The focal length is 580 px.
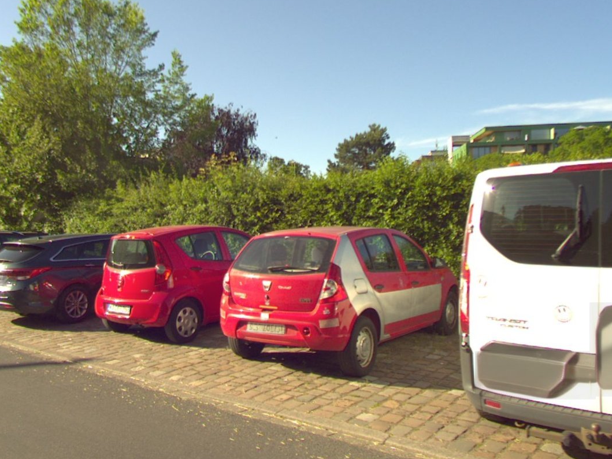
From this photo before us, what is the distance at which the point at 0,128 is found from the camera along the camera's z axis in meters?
21.1

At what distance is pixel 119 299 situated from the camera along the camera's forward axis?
25.2 ft

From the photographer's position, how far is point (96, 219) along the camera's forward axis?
18176 mm

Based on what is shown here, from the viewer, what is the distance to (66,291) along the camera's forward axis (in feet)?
29.7

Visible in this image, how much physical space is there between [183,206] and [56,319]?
6.83 metres

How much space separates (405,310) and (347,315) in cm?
122

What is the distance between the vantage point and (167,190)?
16899 mm

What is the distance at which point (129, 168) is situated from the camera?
66.4ft

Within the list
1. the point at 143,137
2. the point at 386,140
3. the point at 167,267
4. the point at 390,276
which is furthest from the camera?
the point at 386,140

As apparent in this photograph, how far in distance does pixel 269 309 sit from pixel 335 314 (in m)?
0.74

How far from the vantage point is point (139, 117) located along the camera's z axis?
19890 millimetres

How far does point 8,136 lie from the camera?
856 inches

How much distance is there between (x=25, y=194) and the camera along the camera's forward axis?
2332cm

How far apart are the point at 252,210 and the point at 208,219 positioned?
1464mm

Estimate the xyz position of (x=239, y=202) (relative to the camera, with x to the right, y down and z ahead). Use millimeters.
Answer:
(-1682, -665, 14457)

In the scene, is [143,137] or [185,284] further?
[143,137]

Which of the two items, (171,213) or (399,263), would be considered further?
(171,213)

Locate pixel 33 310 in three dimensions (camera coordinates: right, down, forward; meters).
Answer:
(-4.29, 1.25, 8.59)

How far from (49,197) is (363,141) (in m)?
48.7

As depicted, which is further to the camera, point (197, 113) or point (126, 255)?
point (197, 113)

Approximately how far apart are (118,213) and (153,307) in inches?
425

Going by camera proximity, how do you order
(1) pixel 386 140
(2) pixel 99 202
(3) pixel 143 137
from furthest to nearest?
1. (1) pixel 386 140
2. (3) pixel 143 137
3. (2) pixel 99 202

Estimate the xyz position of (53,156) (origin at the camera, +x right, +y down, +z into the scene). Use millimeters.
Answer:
(-9121, -2559, 19819)
